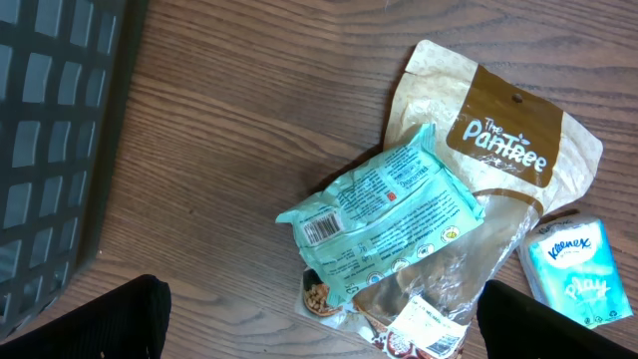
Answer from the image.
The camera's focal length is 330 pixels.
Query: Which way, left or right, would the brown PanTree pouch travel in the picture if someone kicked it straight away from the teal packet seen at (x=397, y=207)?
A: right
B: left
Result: A
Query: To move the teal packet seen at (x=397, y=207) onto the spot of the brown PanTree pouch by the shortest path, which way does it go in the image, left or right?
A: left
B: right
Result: B
